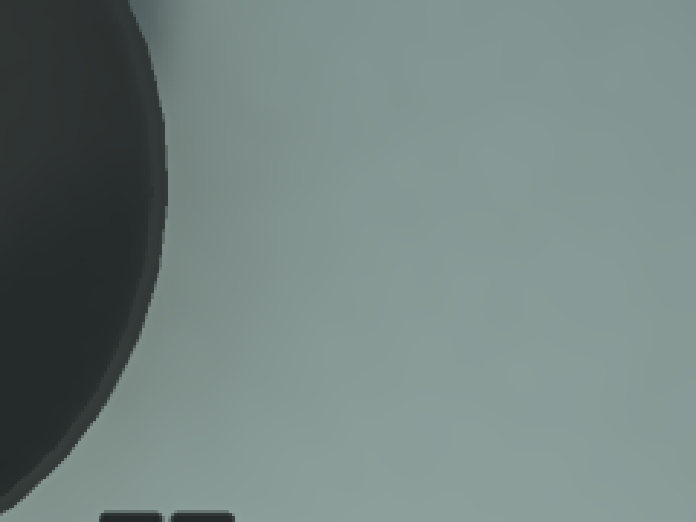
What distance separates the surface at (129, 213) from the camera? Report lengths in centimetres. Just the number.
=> 26.7
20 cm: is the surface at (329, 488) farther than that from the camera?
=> Yes.
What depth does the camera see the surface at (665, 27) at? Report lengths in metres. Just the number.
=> 0.285
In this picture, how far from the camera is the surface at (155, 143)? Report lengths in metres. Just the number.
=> 0.248
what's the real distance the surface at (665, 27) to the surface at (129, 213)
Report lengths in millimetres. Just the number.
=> 117
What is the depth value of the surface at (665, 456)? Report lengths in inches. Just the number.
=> 11.3
